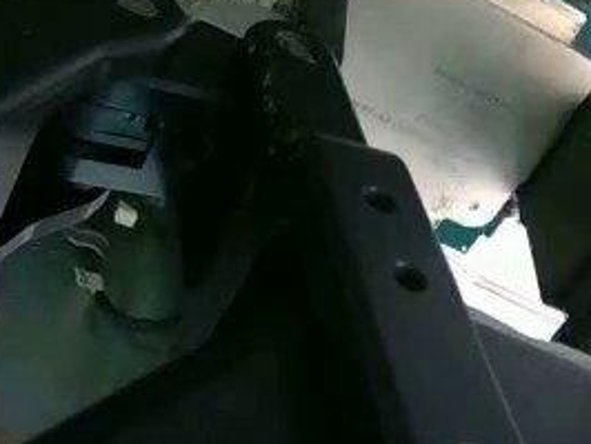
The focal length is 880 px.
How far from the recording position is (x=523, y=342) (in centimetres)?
8.8

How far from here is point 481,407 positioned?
69 millimetres

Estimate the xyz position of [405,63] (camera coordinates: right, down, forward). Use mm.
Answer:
(17, -25, 137)

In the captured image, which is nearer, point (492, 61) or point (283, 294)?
point (283, 294)

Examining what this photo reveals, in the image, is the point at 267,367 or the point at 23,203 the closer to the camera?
the point at 267,367

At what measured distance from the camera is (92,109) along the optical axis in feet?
0.338

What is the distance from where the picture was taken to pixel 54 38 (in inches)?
3.68

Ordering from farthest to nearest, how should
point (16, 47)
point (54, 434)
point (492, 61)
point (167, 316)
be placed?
point (167, 316)
point (492, 61)
point (16, 47)
point (54, 434)

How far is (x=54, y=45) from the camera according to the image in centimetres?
9.3

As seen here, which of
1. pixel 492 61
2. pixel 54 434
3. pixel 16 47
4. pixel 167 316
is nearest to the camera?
pixel 54 434

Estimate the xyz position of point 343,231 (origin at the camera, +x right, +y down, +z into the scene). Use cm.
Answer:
(0.4, 0.1, 8.0)

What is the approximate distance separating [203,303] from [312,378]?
0.029m

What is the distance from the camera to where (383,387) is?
2.65 inches

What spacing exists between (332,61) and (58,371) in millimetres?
247

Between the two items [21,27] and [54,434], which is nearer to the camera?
[54,434]

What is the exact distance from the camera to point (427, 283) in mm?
79

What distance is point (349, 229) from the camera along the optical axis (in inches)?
3.16

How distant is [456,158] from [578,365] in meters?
0.062

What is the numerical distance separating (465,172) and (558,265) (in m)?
0.024

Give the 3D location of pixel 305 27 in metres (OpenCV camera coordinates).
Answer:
(0.001, -0.028, 0.124)

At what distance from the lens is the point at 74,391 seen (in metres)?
0.327

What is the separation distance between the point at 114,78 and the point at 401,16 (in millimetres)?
51
